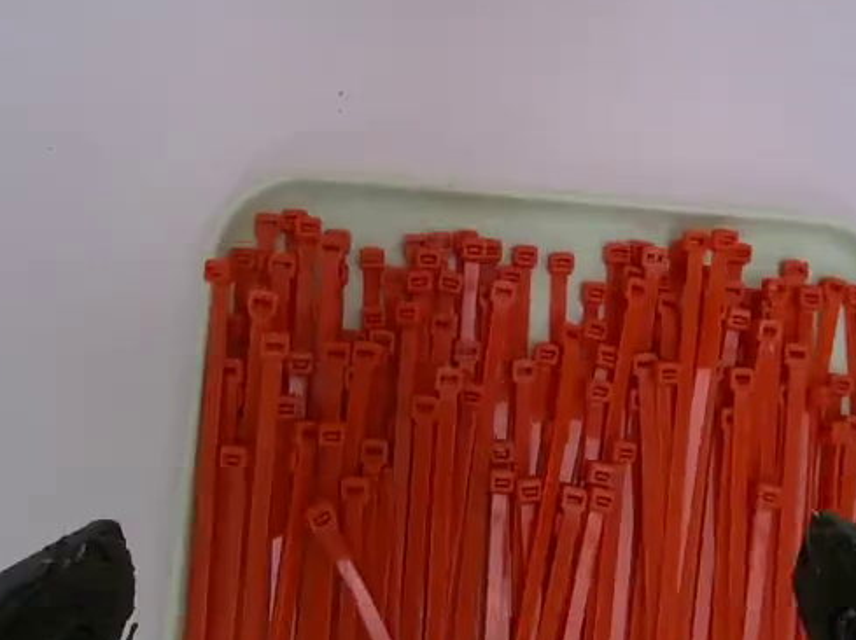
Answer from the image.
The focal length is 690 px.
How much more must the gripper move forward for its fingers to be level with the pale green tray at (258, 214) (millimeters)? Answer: Approx. 168 millimeters.
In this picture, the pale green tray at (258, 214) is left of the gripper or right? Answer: Left.
